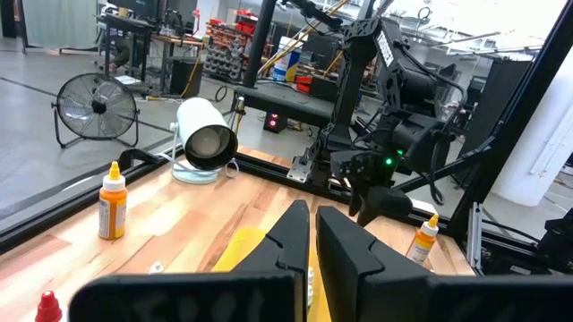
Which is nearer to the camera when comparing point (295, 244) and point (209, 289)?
point (209, 289)

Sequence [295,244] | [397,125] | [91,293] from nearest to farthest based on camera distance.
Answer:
[91,293]
[295,244]
[397,125]

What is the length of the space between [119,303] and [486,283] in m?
0.045

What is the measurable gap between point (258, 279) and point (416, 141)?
1.359 ft

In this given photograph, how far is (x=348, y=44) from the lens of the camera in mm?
609

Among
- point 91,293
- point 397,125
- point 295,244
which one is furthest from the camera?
point 397,125

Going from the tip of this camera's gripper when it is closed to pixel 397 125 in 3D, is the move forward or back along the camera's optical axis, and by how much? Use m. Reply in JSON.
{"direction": "forward", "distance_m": 0.330}

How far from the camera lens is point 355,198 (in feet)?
1.599

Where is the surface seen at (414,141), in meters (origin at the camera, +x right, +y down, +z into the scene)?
(0.176, -0.031, 0.408)

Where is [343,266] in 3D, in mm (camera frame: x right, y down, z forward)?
(13, 25, 70)

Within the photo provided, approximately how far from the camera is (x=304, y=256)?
0.214 ft

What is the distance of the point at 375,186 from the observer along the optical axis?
0.461 m

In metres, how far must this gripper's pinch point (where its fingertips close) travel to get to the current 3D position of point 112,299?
0.082

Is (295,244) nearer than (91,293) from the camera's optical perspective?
No

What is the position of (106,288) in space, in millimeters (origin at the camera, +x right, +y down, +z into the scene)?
(-21, 15, 34)

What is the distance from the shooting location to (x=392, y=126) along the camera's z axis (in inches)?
17.58

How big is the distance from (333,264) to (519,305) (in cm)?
4.6

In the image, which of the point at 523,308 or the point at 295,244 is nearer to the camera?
the point at 523,308

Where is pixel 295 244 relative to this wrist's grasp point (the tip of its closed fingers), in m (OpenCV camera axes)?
(-0.008, 0.000, -0.040)

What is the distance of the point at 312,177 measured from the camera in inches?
28.65

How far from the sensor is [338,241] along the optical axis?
74mm

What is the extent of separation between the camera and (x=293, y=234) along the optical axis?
0.075m

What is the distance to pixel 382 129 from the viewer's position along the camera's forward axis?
17.98 inches

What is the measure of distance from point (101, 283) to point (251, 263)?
0.103ft

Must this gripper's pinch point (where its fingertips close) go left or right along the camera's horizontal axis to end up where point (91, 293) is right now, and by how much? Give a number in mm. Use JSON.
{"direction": "left", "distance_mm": 33}

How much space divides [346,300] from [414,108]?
1.423 ft

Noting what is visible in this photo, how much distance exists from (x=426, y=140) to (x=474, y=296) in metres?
0.408
